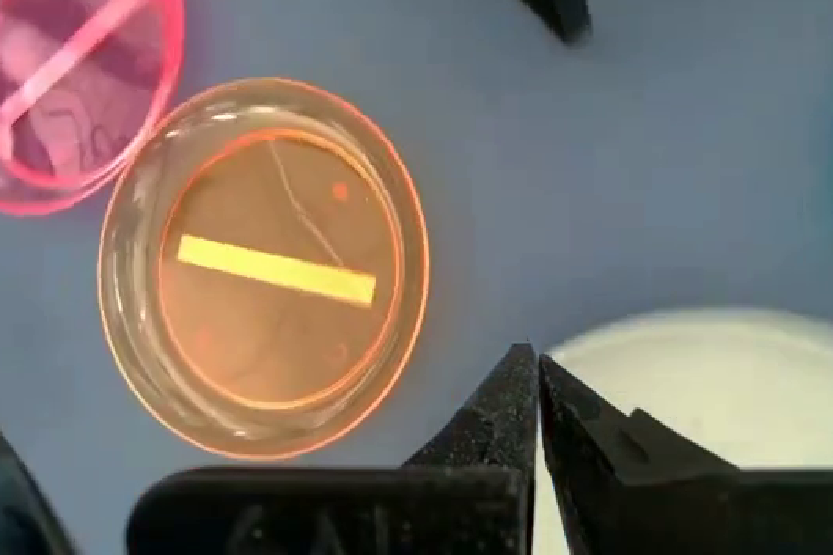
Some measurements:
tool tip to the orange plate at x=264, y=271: 15.4 cm
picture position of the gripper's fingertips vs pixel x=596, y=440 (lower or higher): higher
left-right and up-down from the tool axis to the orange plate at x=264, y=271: left by 10.4 cm, down by 2.0 cm
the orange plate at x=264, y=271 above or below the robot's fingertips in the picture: above
